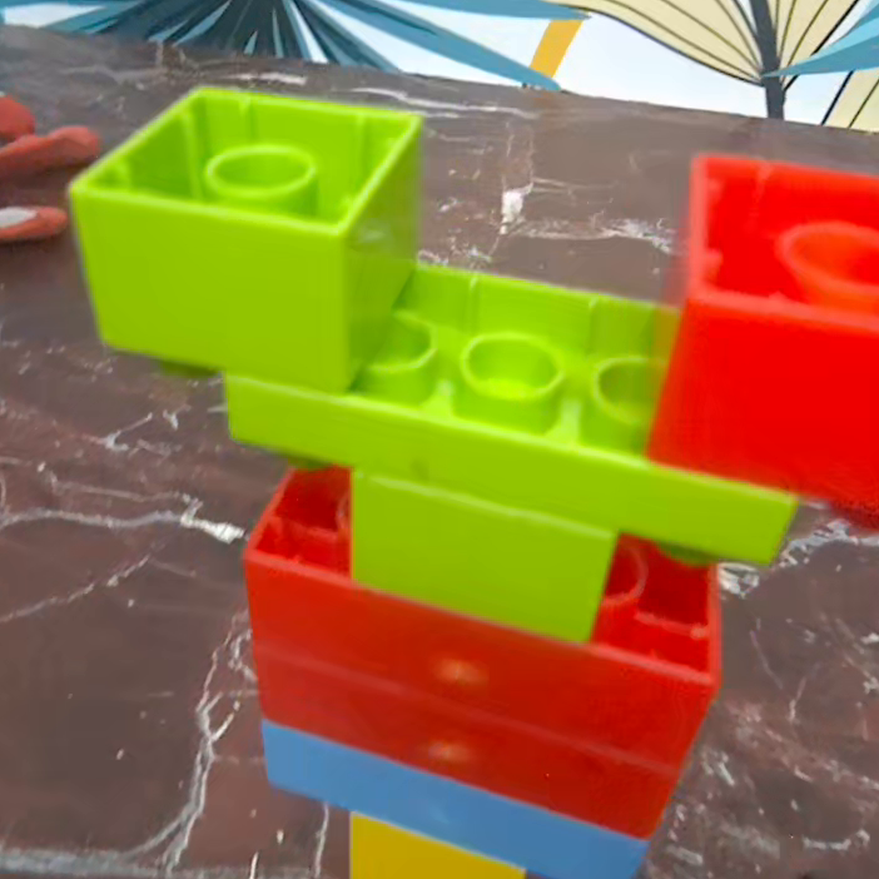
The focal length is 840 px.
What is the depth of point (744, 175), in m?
0.092
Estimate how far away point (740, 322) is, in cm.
7.6
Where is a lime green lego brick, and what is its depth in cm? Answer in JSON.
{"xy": [242, 288], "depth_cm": 9.1}
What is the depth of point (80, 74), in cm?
55.5
